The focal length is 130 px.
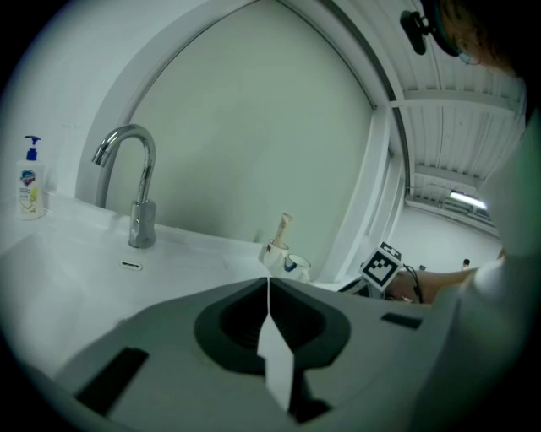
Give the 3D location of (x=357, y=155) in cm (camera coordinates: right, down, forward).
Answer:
(81.1, -56.2, 96.8)

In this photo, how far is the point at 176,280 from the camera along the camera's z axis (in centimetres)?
25.1

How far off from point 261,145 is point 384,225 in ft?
6.97

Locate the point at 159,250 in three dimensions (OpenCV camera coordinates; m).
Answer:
(-0.282, 0.087, 0.261)

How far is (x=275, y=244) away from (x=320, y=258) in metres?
0.81

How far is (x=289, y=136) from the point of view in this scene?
58.3 cm

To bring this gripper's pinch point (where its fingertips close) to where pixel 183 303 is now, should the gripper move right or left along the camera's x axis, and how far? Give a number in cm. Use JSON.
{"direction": "left", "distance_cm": 5.5}

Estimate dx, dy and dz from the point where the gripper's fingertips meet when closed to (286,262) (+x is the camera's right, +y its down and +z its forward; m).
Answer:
(0.045, 0.088, 0.264)

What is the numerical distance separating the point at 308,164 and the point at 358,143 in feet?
2.43

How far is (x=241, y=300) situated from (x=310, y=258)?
1.02m

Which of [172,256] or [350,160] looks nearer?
[172,256]

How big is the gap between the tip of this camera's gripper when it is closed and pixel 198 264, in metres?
0.29

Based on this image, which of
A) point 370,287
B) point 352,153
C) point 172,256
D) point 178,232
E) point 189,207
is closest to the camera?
point 370,287

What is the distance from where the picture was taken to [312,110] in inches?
23.76

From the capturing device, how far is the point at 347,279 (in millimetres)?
1448

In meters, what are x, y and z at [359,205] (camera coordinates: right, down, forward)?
(0.830, -0.103, 1.031)

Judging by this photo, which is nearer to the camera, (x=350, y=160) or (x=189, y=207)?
(x=189, y=207)

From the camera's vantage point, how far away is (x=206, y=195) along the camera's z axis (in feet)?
1.55

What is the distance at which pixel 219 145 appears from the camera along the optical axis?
0.44 metres

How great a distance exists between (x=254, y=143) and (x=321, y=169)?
18.87 inches

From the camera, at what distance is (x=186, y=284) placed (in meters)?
0.27

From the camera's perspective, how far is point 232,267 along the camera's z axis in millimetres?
366

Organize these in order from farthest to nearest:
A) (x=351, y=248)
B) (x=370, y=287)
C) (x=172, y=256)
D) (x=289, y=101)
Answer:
(x=351, y=248), (x=289, y=101), (x=172, y=256), (x=370, y=287)

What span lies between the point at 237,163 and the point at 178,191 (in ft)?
0.85

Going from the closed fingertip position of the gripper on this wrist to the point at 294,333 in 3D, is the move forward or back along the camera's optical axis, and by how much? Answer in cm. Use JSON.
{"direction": "back", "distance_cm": 4.1}

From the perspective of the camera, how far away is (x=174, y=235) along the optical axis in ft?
1.03

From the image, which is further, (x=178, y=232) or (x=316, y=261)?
(x=316, y=261)
